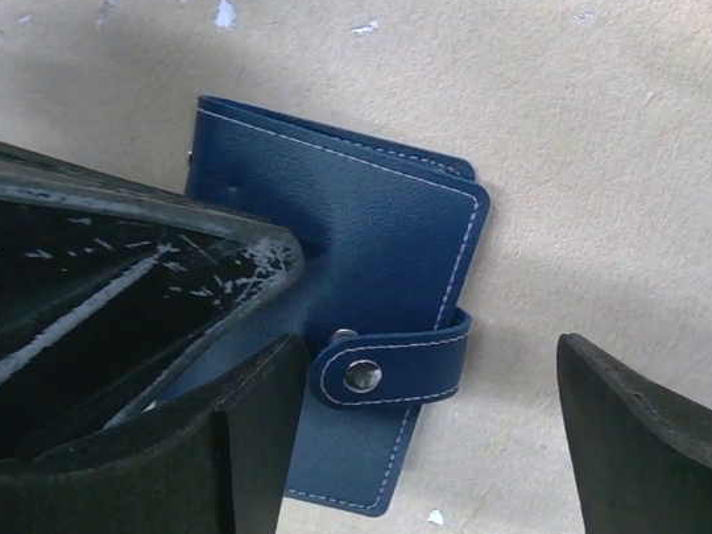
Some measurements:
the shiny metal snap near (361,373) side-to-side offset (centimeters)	left by 1.7
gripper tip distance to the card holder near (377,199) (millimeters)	40
